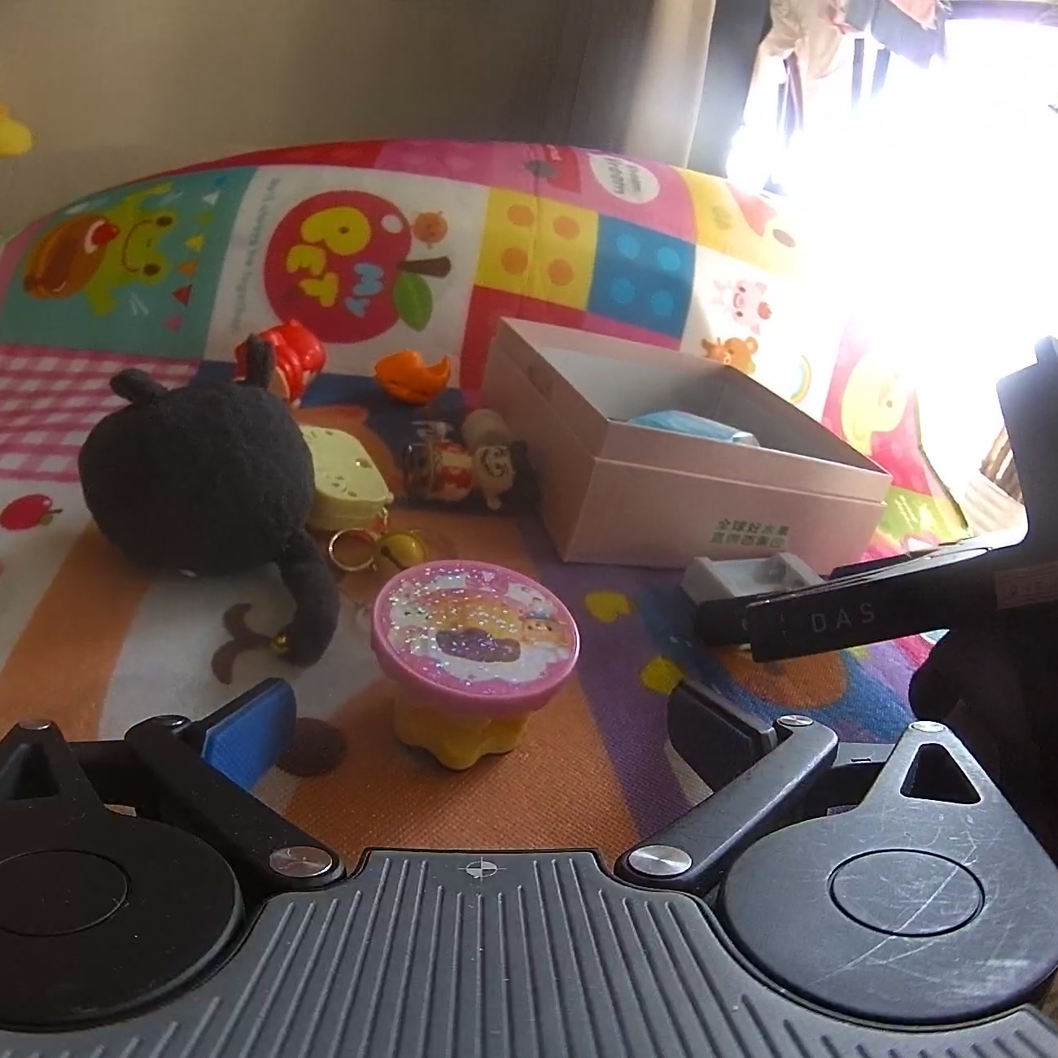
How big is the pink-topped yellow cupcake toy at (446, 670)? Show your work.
Physical size ~ 5.9 cm
Edge pixels: (397, 734), (521, 574)
Size in the image = sqrt((521 - 397)**2 + (734 - 574)**2) = 202 px
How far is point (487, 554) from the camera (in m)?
0.266
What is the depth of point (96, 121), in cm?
84.6
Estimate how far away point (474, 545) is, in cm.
26.9
